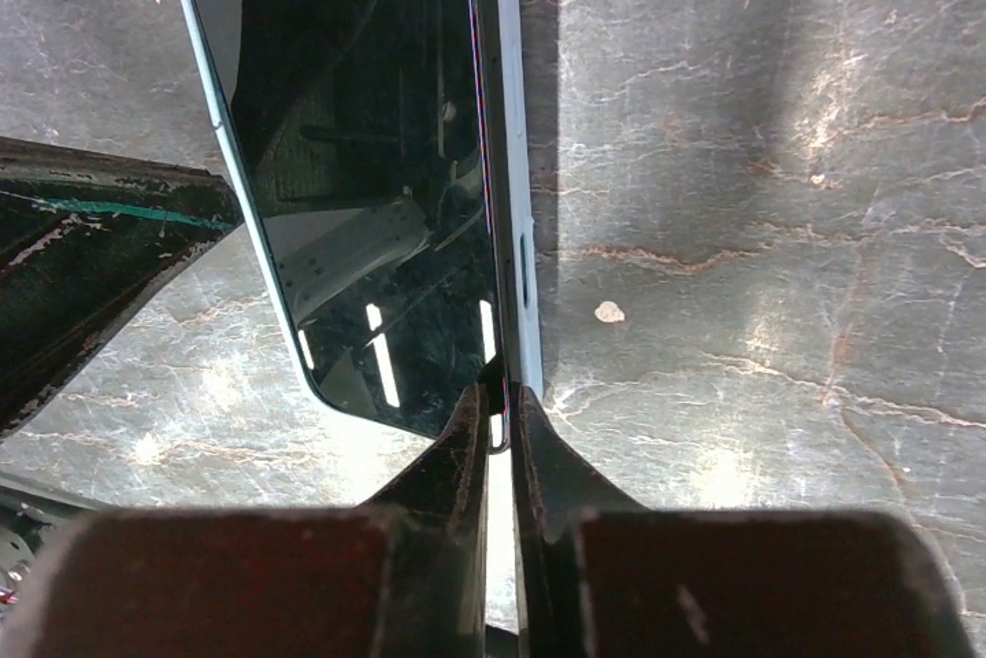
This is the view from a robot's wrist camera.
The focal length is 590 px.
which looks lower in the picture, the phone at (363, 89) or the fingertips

In the picture, the fingertips appear lower than the phone at (363, 89).

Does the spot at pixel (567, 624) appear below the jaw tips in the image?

Yes.

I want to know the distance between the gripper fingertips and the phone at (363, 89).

It measures 78 mm.

